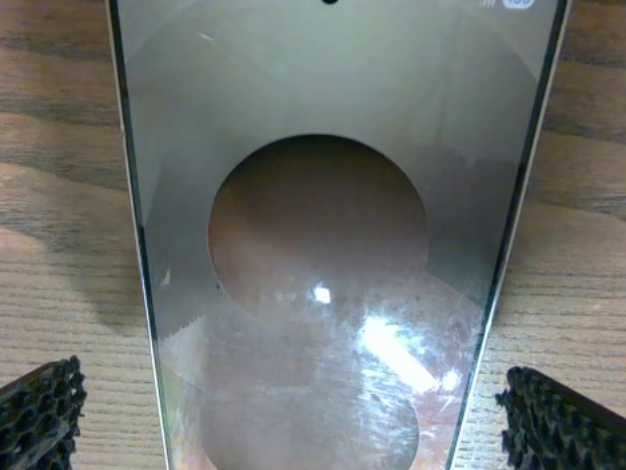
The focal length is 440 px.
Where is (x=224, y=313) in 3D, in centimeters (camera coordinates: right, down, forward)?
(-2.0, 1.8, 9.9)

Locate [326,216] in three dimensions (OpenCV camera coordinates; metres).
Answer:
(0.003, -0.004, 0.093)

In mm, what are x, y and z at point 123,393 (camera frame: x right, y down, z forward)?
(-54, 45, 120)

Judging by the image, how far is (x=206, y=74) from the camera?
0.274ft

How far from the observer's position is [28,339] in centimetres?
11.4

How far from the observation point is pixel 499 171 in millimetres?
91

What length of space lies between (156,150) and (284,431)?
77 mm

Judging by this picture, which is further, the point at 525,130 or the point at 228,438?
the point at 228,438

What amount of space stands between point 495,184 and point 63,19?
0.093 meters

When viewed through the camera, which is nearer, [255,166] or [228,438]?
[255,166]

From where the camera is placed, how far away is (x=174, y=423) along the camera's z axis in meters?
0.113

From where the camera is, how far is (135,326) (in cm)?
11.1

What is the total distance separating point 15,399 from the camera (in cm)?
7.4

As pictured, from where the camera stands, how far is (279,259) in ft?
0.313

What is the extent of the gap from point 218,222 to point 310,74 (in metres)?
0.036

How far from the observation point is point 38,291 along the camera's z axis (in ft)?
0.353

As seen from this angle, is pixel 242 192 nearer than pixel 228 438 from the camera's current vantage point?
Yes

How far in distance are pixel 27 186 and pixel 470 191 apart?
0.099 meters

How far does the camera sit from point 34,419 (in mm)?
76

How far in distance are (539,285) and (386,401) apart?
0.153 ft

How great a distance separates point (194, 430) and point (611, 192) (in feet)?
0.378
